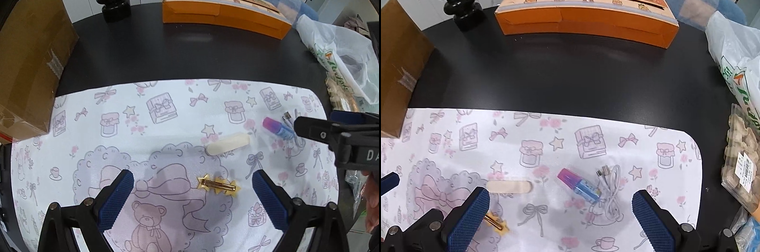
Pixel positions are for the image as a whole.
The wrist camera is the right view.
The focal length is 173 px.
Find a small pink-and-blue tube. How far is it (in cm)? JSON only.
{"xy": [578, 186], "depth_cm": 19.5}
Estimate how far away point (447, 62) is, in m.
0.304
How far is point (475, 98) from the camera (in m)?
0.264
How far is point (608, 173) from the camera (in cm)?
21.3
